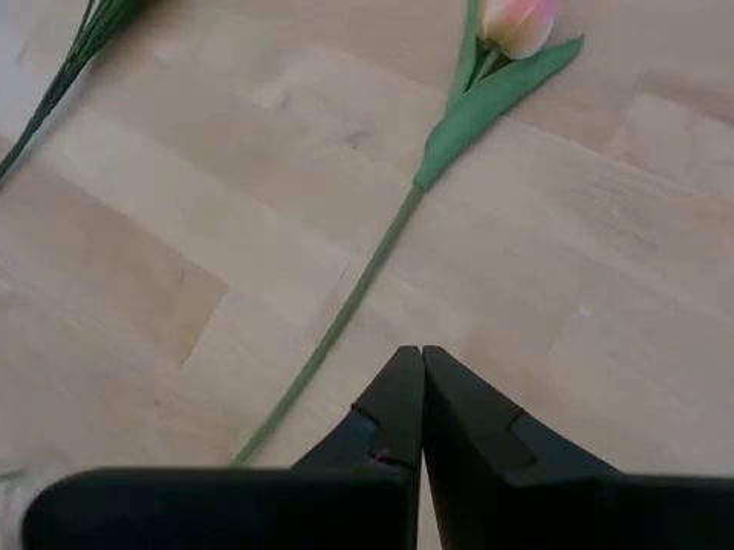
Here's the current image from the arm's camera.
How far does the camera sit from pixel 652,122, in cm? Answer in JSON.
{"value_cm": 21.6}
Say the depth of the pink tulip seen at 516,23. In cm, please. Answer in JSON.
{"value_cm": 21.3}
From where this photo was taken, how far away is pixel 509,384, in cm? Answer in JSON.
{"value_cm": 20.7}
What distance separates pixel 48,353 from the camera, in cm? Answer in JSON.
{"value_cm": 28.2}
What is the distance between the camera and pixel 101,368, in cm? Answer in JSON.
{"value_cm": 26.9}
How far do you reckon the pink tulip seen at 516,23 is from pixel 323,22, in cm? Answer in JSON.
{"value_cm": 11.8}
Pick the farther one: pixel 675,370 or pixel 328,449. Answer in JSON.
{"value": "pixel 675,370"}
